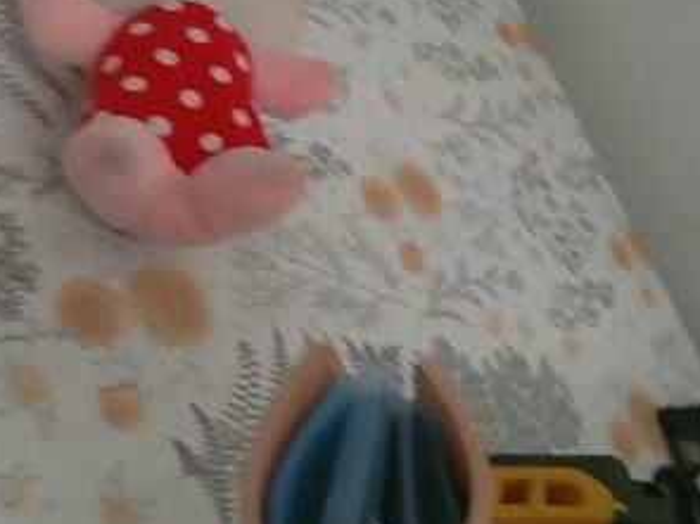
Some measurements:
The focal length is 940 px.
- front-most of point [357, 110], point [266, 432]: Point [266, 432].
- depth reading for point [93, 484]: 33.3 cm.
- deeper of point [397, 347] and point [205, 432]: Point [397, 347].
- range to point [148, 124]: 35.7 cm.
